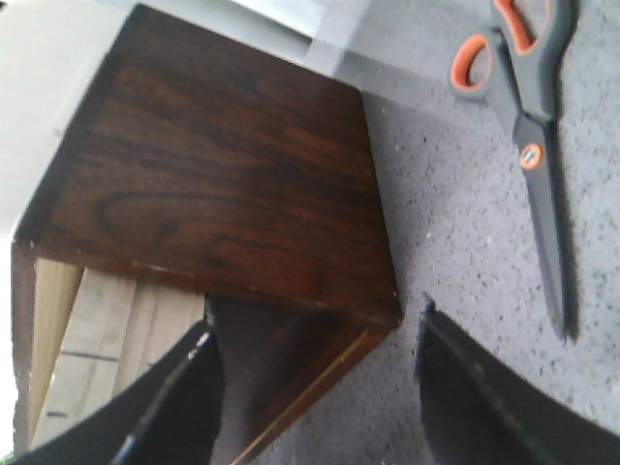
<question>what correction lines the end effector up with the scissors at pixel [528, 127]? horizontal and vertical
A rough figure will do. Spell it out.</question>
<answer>Nine centimetres to the right; four centimetres up.</answer>
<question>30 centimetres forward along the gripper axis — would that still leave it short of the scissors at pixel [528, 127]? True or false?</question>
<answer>False.</answer>
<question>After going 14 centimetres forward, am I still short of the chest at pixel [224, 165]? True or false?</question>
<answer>True.</answer>
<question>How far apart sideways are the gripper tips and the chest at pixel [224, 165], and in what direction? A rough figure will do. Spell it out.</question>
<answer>Five centimetres to the left.</answer>
